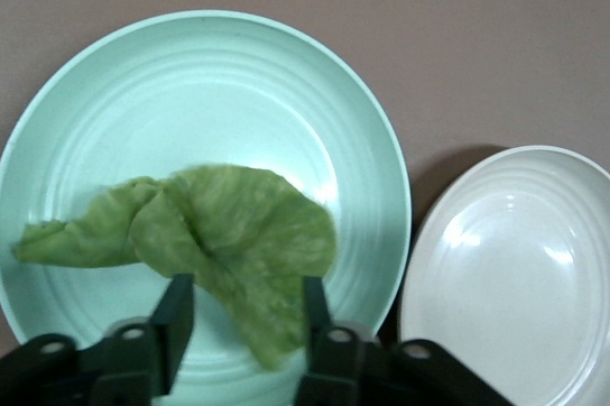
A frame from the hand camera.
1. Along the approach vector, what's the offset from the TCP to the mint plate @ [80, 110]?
Looks like 4.5 cm.
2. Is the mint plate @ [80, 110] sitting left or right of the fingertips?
I'm going with left.
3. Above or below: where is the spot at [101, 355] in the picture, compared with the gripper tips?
In the picture, the spot at [101, 355] is below the gripper tips.
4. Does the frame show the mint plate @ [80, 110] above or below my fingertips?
In the frame, the mint plate @ [80, 110] is above the fingertips.
